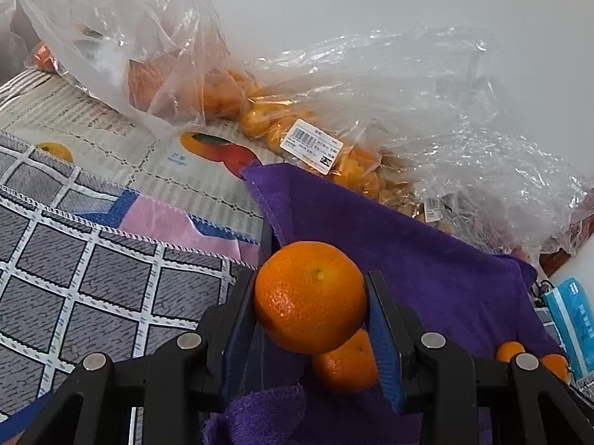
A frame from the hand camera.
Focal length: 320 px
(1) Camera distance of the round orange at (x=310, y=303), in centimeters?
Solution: Looks like 9.6 cm.
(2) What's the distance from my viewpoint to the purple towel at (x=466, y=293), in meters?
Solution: Around 0.308 m.
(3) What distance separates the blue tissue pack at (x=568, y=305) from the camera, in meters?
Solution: 0.347 m or so.
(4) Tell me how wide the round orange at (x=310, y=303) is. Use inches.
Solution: That'd be about 1.5 in.
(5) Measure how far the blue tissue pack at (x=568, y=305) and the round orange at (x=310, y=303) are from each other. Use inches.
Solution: Estimated: 18.7 in.
